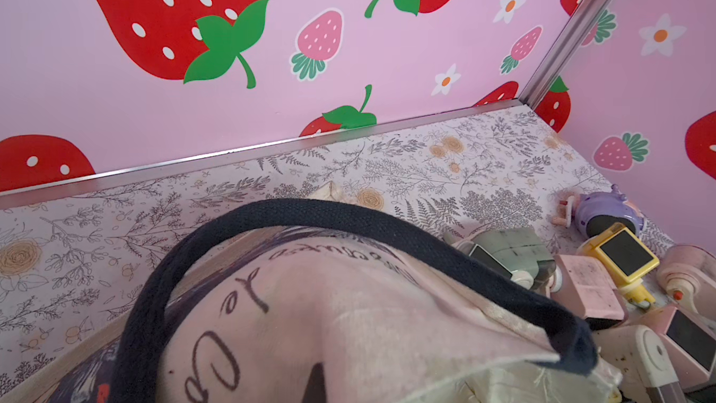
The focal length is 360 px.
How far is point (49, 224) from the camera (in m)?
0.390
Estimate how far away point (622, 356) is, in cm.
35.1
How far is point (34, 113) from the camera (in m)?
0.375
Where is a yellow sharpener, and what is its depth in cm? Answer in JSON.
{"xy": [617, 248], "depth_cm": 43.3}
